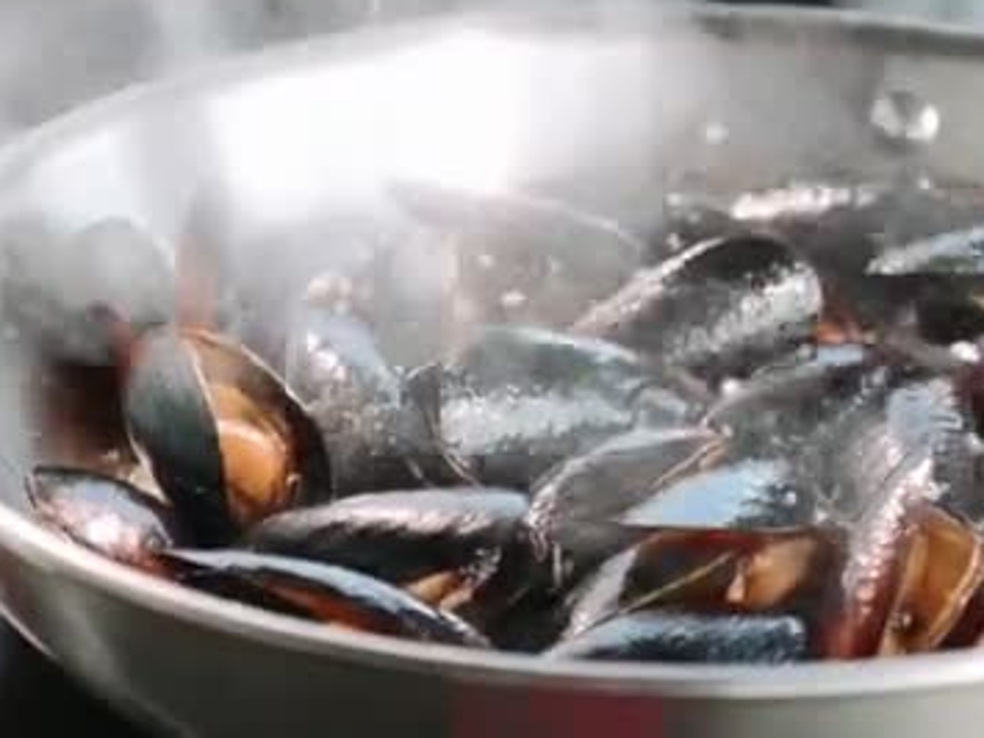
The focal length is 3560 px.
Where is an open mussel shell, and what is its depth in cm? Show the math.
Location: (320, 595)
Endpoints: (164, 556), (483, 636)
Apparent size = sqrt((483 - 164)**2 + (636 - 556)**2) = 329 px
Physical size ~ 6.0 cm
Depth = focal length * physical size / apparent size = 3560 * 6.0 / 329 = 64.9 cm
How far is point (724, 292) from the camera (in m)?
0.80
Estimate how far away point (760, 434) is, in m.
0.76
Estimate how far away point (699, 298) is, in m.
0.80
